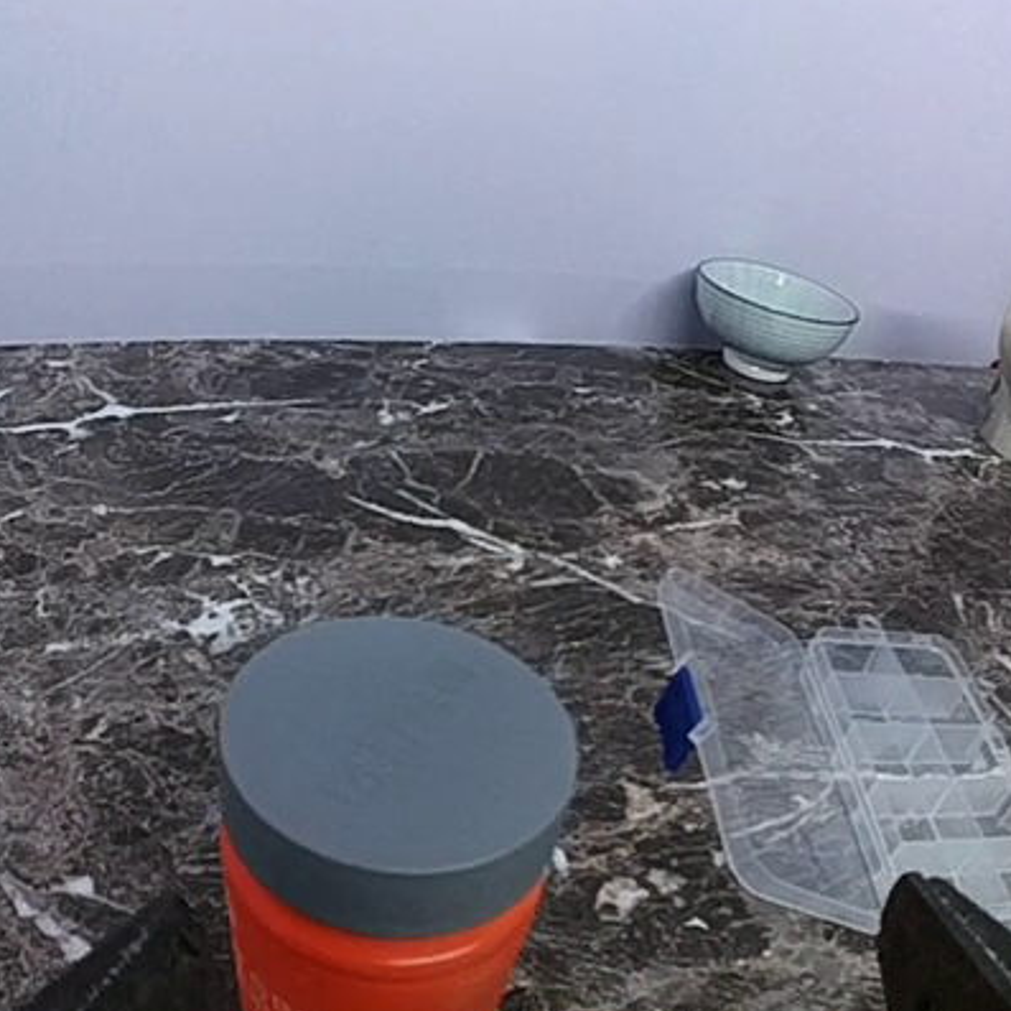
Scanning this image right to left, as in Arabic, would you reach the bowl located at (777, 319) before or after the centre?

before

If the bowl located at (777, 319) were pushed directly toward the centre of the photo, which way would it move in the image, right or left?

left

